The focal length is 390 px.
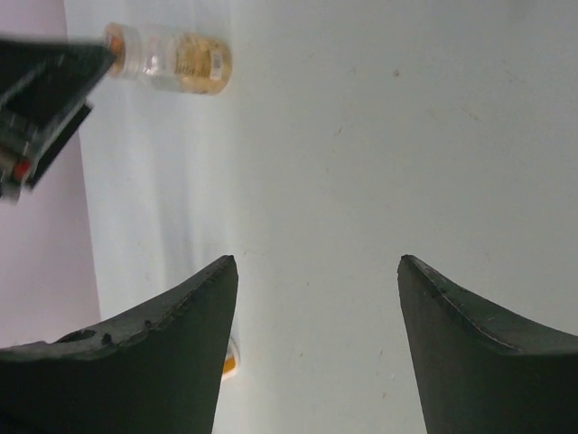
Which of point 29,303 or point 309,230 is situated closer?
point 309,230

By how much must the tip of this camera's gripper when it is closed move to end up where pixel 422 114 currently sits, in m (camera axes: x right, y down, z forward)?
(0.073, -0.083, 0.090)

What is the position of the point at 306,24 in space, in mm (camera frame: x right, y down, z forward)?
(14, -144, 291)

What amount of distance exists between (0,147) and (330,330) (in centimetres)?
24.8

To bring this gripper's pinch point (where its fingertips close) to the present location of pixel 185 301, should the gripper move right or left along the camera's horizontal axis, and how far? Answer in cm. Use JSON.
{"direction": "left", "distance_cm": 3.7}

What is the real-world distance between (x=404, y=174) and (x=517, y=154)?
0.070 metres

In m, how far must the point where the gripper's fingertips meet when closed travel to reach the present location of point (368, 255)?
0.142

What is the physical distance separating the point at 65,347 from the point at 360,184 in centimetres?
23.6

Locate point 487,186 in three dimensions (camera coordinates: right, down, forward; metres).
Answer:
(0.116, -0.018, 0.219)

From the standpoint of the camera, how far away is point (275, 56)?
1.038 ft

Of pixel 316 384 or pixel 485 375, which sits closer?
pixel 485 375

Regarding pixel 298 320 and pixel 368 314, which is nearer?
pixel 368 314

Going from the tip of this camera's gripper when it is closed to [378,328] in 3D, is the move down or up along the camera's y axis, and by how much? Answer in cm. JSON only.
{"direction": "down", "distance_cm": 6.6}

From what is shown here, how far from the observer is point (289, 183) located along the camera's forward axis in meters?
0.326

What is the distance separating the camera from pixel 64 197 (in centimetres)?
63.6

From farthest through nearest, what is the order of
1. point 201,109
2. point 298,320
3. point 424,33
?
point 201,109
point 298,320
point 424,33

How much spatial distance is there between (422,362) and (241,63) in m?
0.303

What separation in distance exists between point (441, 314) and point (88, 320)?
712 millimetres

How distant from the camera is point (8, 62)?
0.686 feet

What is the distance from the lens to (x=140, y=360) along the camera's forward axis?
71mm

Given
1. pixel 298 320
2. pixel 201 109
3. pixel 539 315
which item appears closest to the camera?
pixel 539 315

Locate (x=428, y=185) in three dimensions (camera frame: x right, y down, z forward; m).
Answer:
(0.090, -0.020, 0.243)

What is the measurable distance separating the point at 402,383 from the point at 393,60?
227 millimetres

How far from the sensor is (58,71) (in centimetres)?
22.3

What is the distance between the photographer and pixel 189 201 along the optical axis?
1.408 ft

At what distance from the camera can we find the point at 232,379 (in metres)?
0.425

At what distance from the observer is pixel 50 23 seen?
1.957ft
